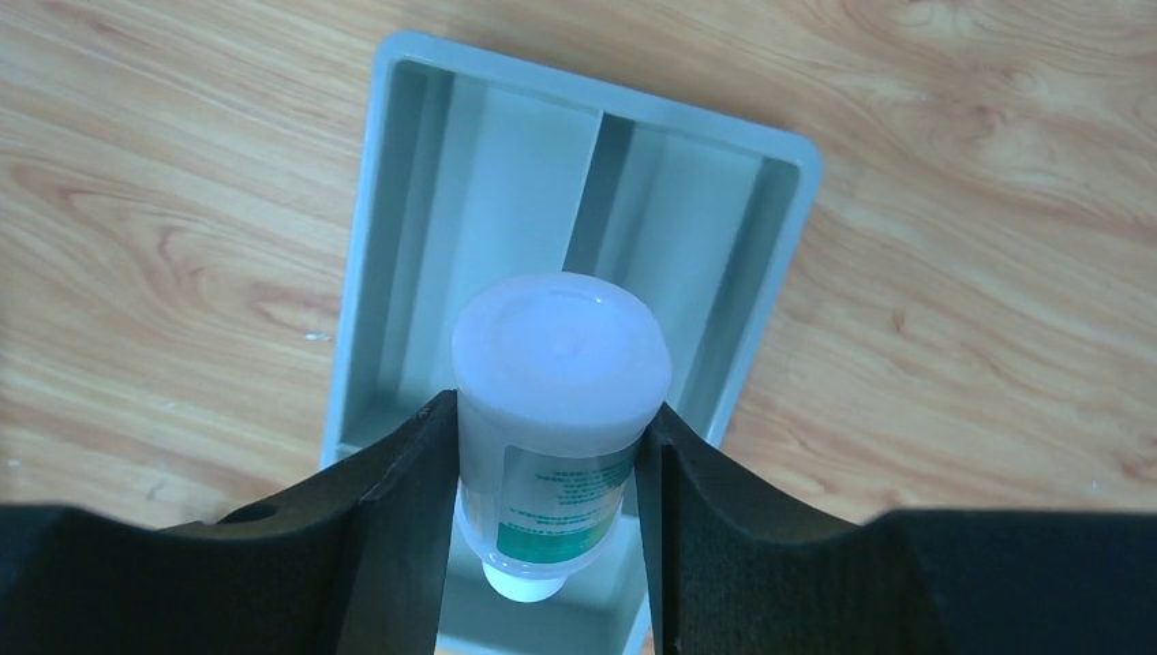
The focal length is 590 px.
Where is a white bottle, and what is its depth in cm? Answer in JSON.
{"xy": [560, 360], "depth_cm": 11.8}
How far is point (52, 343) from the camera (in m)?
0.254
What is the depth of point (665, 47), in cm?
20.5
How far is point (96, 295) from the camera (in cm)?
24.6
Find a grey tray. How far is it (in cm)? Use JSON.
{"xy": [411, 205], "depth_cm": 22.6}
